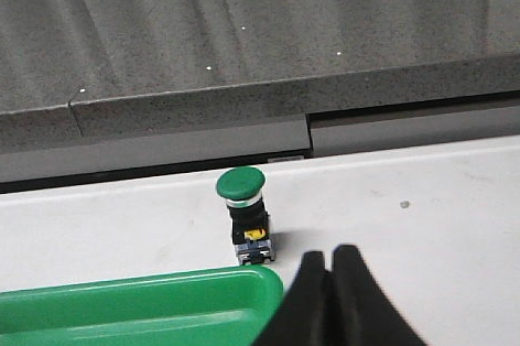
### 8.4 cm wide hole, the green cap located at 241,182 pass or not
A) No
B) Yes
B)

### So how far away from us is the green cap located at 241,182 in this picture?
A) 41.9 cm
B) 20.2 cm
A)

